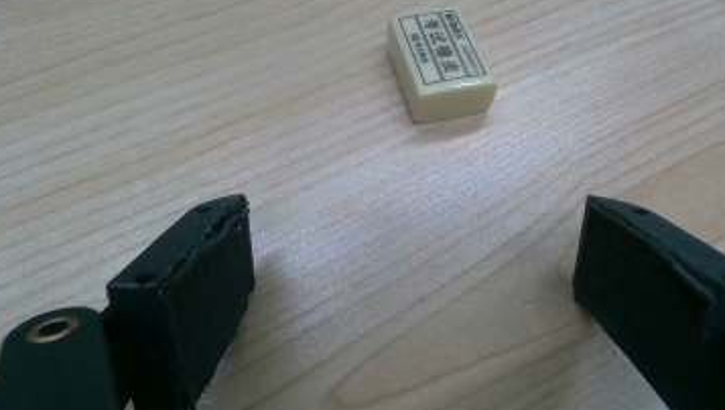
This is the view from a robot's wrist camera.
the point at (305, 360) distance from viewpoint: 97 mm
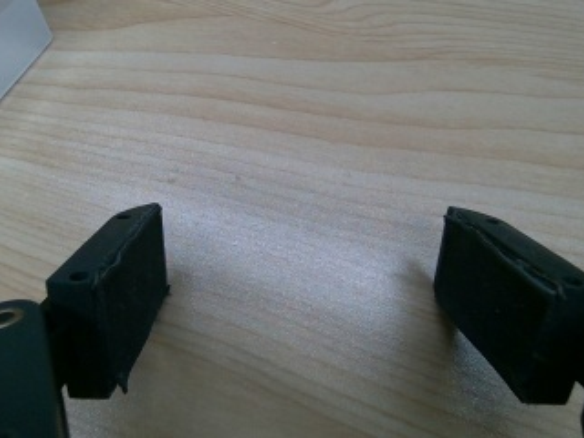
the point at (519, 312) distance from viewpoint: 68 mm
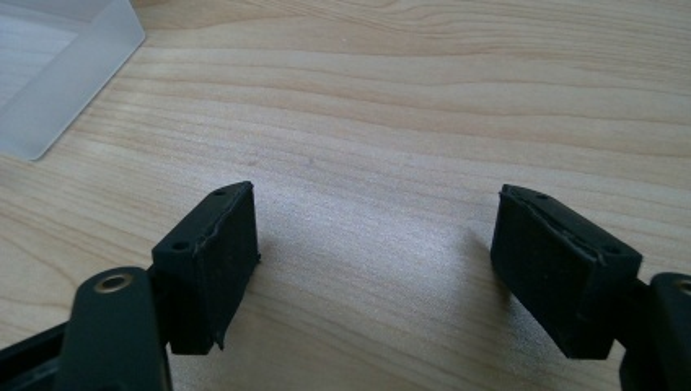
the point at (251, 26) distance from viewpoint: 153 mm
